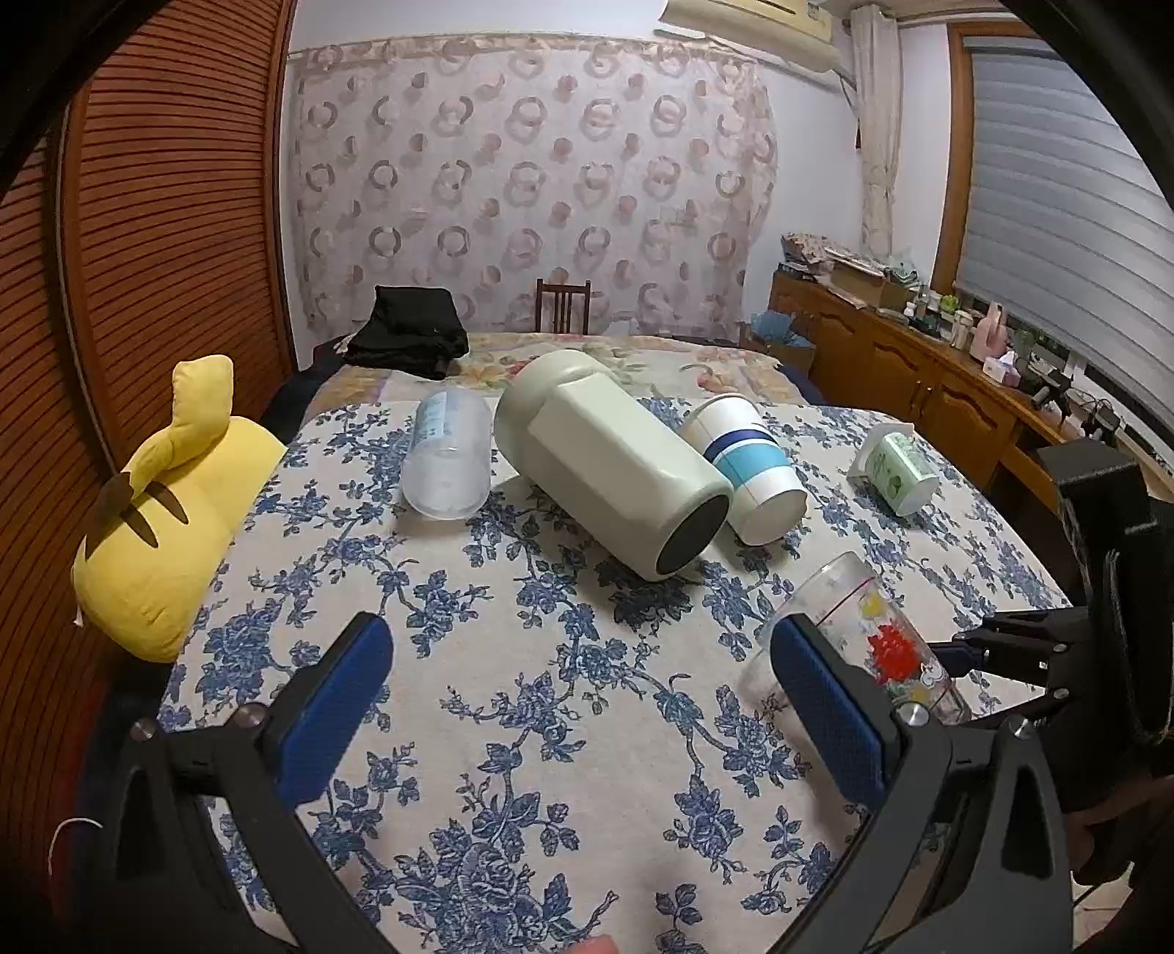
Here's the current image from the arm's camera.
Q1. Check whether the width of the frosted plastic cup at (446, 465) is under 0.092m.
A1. yep

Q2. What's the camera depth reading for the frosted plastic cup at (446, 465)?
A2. ~0.255m

